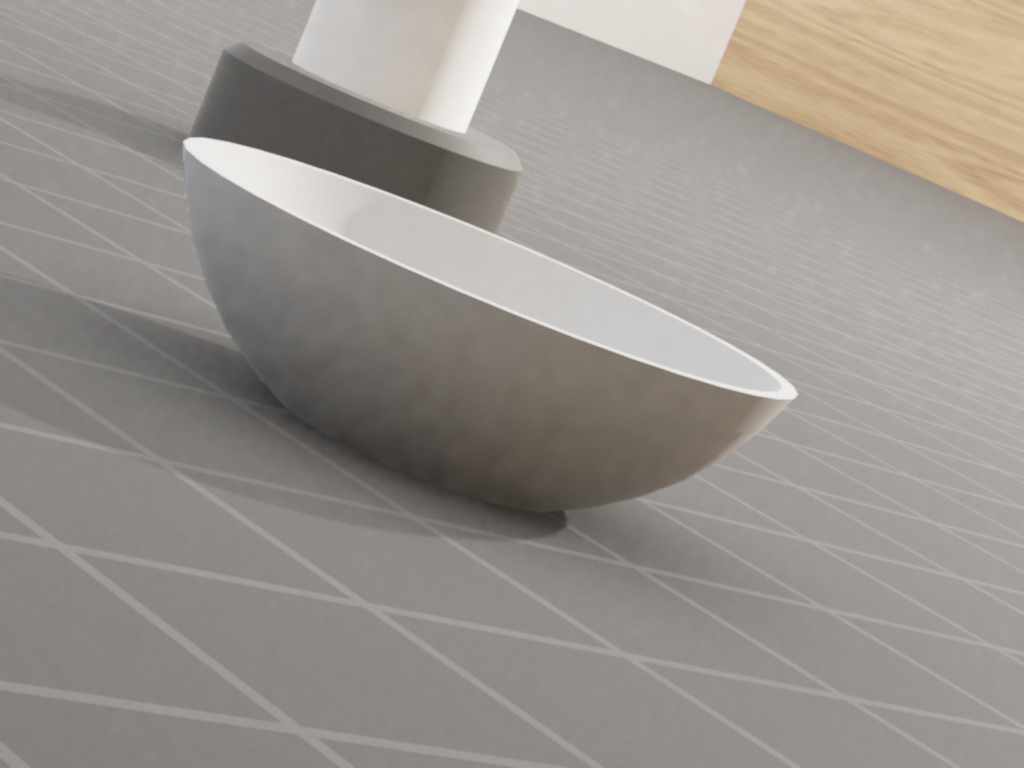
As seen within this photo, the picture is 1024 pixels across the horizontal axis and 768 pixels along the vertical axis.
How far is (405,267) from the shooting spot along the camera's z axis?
515 mm

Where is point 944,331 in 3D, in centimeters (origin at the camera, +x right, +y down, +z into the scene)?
(20.7, -2.5, 149.7)

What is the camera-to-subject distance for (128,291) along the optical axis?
62.1 centimetres

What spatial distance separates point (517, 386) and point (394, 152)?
0.372 metres

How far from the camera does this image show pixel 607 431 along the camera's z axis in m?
0.531

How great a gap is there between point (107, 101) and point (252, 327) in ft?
1.409

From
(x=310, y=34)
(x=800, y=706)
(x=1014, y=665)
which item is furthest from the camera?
(x=310, y=34)

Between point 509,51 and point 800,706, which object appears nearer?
point 800,706

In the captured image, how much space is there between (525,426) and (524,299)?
102 millimetres

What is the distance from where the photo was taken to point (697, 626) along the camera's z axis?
1.713 feet

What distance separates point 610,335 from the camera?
2.037 ft

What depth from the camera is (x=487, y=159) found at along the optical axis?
35.56 inches

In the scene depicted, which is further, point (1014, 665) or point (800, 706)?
point (1014, 665)

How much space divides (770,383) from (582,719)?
17.0cm

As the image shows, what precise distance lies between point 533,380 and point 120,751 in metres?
0.203

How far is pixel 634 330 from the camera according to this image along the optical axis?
620 mm

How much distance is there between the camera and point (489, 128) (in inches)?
62.78

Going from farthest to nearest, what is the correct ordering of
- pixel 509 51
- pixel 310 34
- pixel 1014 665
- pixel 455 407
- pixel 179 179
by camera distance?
1. pixel 509 51
2. pixel 310 34
3. pixel 179 179
4. pixel 1014 665
5. pixel 455 407

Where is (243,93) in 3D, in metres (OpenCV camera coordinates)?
(-0.077, -0.083, 0.898)

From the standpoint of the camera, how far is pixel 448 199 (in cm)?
89.8

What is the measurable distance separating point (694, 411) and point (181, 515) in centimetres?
11.9

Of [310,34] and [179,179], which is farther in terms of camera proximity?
[310,34]

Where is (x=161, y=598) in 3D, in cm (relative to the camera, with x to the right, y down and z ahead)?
(-4.4, 2.7, 39.5)
